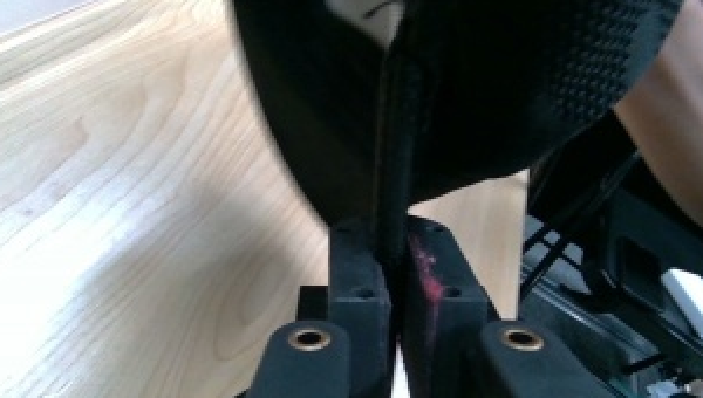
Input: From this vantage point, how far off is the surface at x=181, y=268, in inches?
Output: 9 in.
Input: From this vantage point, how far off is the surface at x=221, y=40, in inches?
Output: 15 in.
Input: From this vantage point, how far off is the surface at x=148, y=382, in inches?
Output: 7 in.
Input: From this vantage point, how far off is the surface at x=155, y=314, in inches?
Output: 8 in.
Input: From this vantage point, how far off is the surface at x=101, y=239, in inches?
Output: 9 in.
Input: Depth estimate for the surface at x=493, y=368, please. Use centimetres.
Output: 7 cm.
